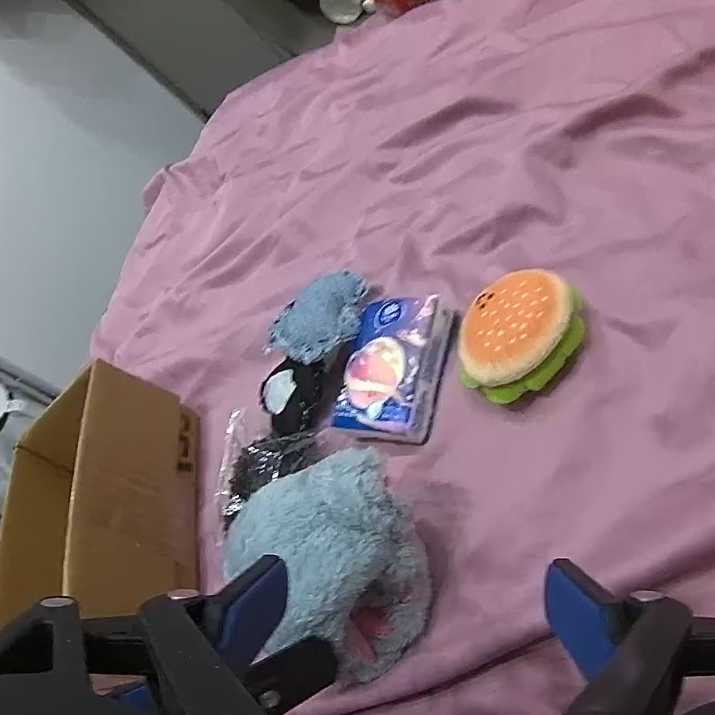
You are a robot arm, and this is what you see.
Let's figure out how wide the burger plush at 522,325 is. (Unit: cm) 6.1
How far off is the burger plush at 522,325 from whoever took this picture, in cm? 23.6
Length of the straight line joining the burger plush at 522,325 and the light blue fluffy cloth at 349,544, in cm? 11.2
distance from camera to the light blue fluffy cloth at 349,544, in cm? 21.0
